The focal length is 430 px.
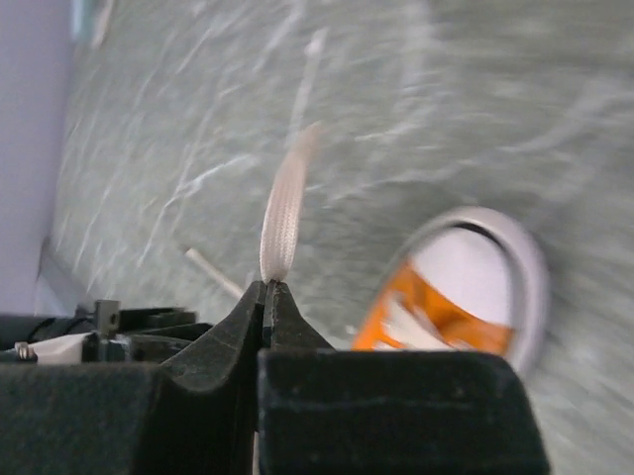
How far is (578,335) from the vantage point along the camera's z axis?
0.790ft

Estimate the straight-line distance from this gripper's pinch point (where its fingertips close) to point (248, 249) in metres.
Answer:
0.262

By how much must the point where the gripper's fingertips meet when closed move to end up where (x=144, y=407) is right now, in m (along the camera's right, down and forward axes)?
(0.003, -0.005, -0.117)

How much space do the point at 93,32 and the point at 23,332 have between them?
1.583 ft

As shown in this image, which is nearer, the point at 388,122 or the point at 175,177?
the point at 388,122

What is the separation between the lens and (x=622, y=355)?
0.229 meters

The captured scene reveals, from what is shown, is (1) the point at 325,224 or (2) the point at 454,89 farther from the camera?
(1) the point at 325,224

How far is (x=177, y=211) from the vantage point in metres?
0.477

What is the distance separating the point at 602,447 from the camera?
0.235 m

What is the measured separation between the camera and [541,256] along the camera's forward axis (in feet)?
0.800

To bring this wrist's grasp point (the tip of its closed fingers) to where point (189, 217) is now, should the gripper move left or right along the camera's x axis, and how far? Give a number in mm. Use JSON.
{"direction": "left", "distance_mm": 124}

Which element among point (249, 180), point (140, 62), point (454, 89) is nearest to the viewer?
point (454, 89)

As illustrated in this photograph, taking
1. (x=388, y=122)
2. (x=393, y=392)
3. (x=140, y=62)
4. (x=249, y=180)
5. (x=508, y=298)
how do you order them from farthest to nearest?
1. (x=140, y=62)
2. (x=249, y=180)
3. (x=388, y=122)
4. (x=508, y=298)
5. (x=393, y=392)

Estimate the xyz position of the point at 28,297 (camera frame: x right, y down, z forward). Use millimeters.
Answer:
(-546, 113, 772)

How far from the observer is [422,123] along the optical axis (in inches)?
11.51

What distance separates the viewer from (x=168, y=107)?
483mm

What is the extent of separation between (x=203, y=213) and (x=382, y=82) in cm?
23.3

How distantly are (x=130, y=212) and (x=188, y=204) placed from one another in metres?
0.134

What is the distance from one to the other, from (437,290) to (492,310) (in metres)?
0.029

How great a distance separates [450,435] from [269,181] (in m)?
0.363

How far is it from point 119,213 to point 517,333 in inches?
20.19

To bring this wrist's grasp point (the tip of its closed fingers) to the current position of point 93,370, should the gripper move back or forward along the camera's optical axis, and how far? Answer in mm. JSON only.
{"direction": "back", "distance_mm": 116}

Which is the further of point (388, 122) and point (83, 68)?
point (83, 68)

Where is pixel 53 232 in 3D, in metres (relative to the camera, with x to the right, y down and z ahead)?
(-0.470, -0.010, 0.732)

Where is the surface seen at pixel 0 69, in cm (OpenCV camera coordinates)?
(-47.0, -25.0, 60.0)

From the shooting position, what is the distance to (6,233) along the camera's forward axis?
2.279 feet

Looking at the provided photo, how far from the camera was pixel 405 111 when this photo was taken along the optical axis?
300 millimetres
